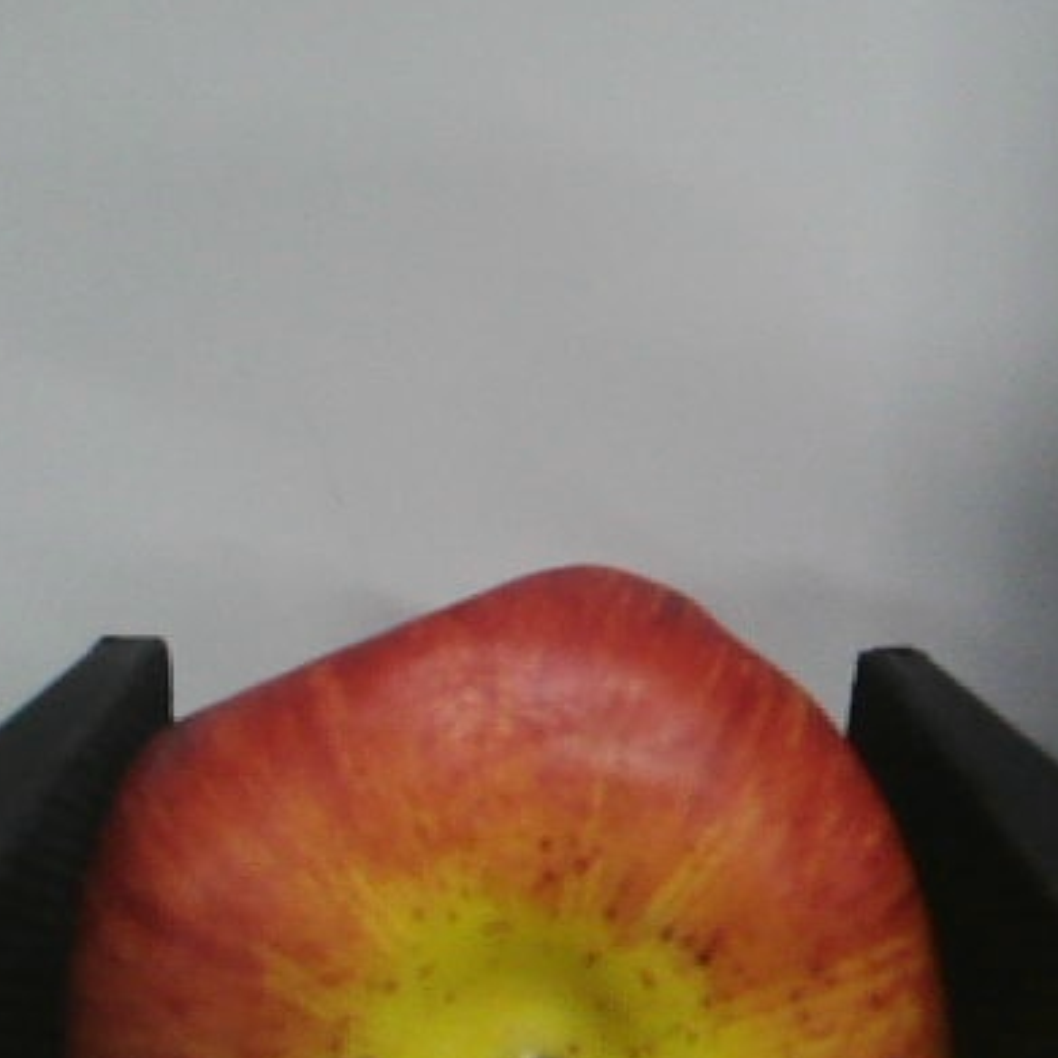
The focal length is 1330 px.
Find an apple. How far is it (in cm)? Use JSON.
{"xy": [530, 847], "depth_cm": 9.1}
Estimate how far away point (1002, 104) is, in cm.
14.7
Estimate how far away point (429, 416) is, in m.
0.161
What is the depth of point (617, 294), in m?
0.156
